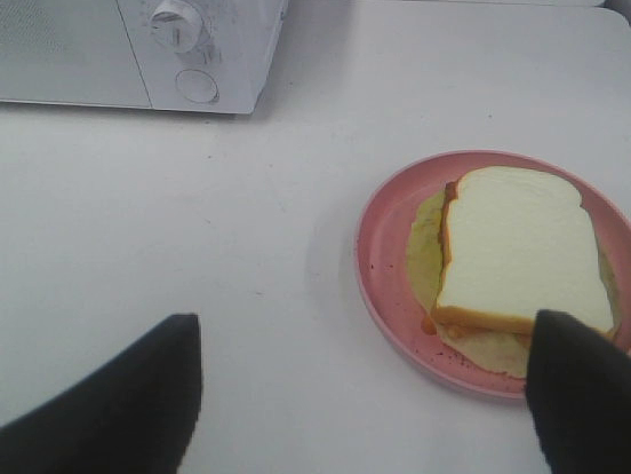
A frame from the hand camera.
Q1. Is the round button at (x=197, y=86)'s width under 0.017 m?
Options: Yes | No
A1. No

